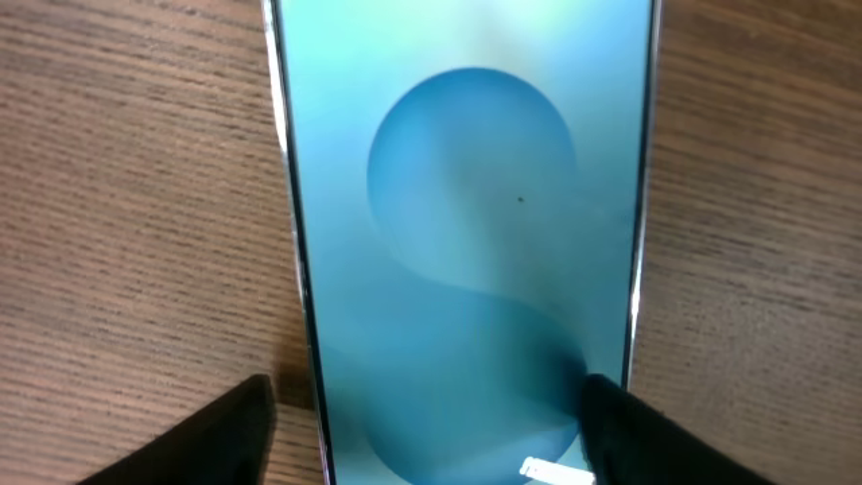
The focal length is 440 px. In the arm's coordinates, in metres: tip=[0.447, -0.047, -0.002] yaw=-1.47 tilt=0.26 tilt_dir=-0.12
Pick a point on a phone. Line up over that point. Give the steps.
Phone: at (465, 112)
Spot straight below the gripper: (427, 398)
Gap right in the image ≈ 0.006 m
Gap up in the image ≈ 0.060 m
Image right, in the arm's axes = (cos(yaw), sin(yaw)) = (cos(-1.47), sin(-1.47)) = (0.101, -0.995)
Image up, in the arm's axes = (-sin(yaw), cos(yaw)) = (0.995, 0.101)
Move = gap right * image right + gap up * image up = 0.006 * (0.101, -0.995) + 0.060 * (0.995, 0.101) = (0.060, 0.000) m
Target = tip + move = (0.447, -0.047) + (0.060, 0.000) = (0.507, -0.047) m
Length of the move = sqrt(0.060^2 + 0.000^2) = 0.060 m
Lined up already (within 0.02 m)? 0.060 >= 0.02, so no
